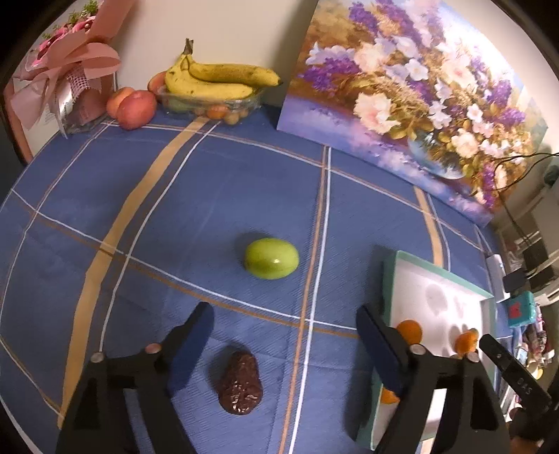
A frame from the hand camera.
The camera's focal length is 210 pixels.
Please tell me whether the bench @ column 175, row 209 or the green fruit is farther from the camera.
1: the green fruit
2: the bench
2
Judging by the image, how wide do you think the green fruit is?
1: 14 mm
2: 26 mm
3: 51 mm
3
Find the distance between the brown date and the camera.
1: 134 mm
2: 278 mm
1
